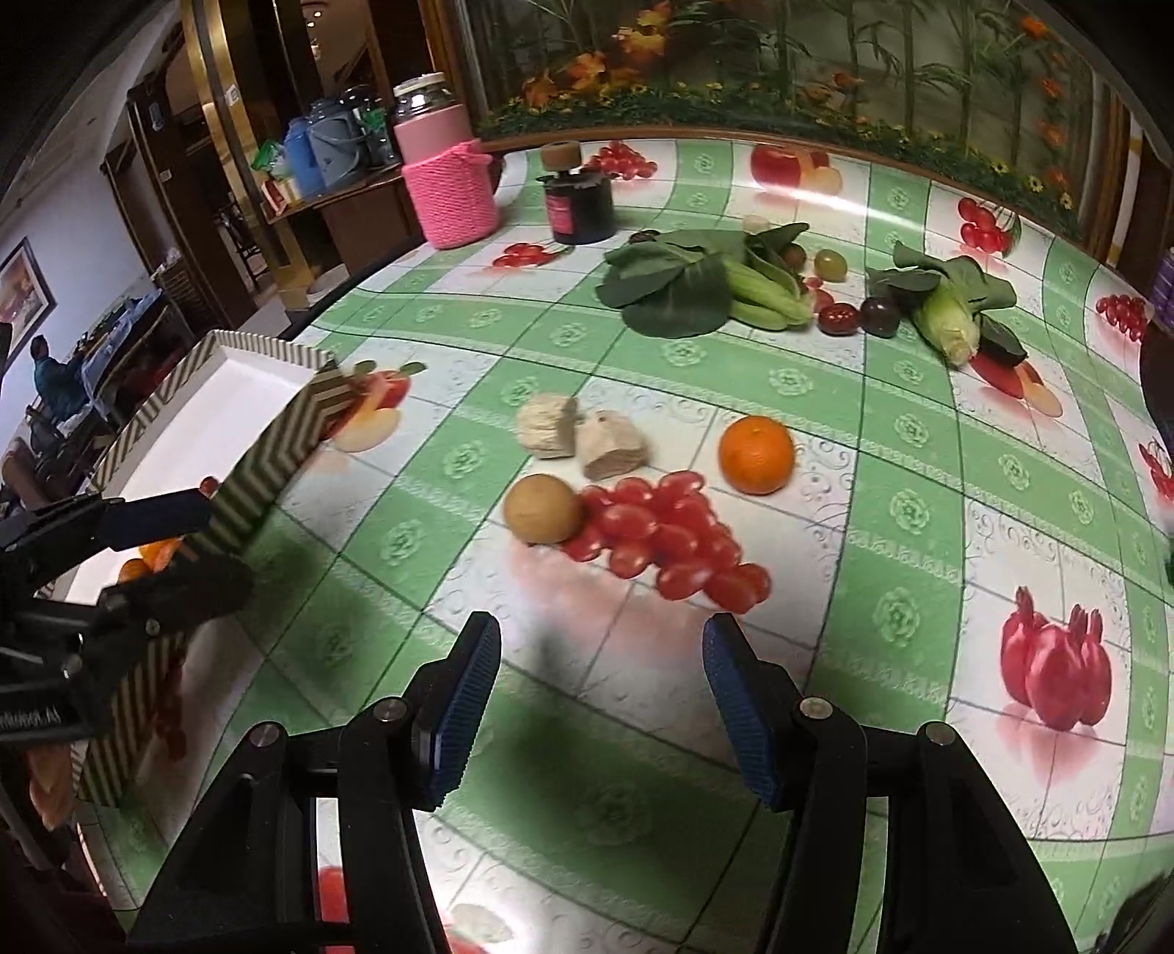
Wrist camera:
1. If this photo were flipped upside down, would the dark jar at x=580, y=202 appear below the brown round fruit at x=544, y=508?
yes
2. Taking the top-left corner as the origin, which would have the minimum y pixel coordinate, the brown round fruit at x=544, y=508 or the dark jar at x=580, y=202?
the dark jar
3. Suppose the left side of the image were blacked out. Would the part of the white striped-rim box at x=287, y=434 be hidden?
yes
